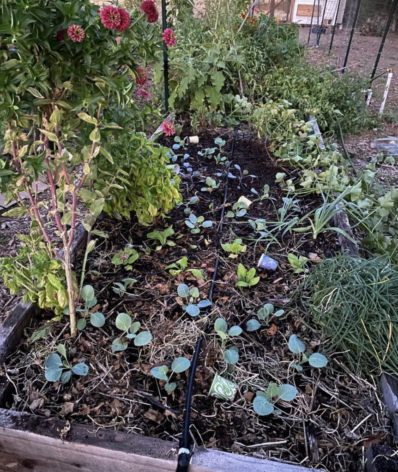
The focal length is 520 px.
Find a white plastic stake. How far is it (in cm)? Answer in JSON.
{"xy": [386, 91], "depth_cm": 397.0}
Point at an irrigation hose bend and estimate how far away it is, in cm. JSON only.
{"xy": [345, 148], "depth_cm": 326.5}
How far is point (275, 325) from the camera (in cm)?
198.3
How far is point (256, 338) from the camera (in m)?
1.96
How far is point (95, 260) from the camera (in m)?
2.15
